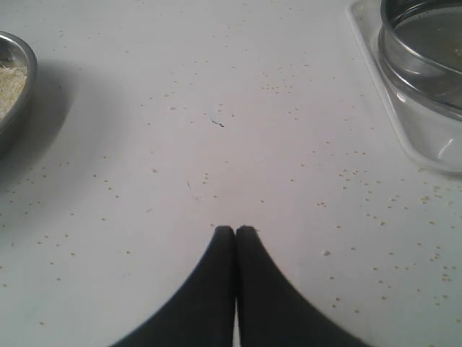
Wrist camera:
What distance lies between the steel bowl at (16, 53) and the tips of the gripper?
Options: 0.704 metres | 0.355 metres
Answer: 0.355 metres
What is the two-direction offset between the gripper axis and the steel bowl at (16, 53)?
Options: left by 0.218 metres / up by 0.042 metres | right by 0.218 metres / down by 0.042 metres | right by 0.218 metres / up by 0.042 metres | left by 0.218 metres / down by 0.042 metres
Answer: left by 0.218 metres / up by 0.042 metres
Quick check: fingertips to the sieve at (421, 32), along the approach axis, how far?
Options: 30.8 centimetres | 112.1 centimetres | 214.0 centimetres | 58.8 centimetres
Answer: 30.8 centimetres
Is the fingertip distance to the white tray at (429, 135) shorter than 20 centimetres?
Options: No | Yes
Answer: No
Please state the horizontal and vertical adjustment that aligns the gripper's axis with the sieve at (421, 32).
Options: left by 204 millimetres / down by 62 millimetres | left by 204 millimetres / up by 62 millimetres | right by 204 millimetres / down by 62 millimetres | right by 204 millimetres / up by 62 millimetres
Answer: right by 204 millimetres / up by 62 millimetres
